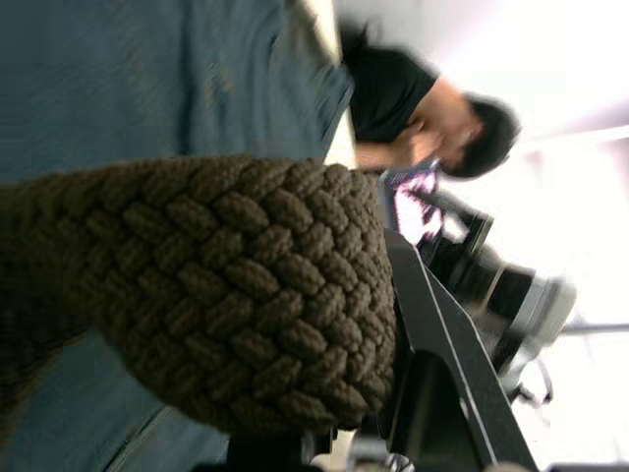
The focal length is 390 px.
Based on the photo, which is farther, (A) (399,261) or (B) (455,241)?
(B) (455,241)

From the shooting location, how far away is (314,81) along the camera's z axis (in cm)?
39.7

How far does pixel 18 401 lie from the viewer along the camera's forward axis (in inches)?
3.51

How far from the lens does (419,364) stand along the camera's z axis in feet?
0.202

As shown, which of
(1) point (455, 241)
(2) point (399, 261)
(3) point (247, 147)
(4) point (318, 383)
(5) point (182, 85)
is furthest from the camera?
(1) point (455, 241)

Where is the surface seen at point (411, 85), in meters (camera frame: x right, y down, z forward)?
(0.237, -0.369, 0.948)

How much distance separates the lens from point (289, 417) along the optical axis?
0.055m

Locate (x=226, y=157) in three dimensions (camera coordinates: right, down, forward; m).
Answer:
(-0.013, -0.012, 0.059)

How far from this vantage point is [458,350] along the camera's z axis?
6.4 centimetres

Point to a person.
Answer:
[424, 108]

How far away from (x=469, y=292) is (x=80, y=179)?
0.915ft

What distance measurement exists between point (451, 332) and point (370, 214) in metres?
0.025

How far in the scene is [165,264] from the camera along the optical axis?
0.057 m

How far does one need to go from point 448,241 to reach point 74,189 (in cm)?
28.3

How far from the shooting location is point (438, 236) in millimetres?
312

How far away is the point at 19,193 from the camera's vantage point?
68 mm

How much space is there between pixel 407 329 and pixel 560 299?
0.786 feet

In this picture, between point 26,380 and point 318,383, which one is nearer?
point 318,383
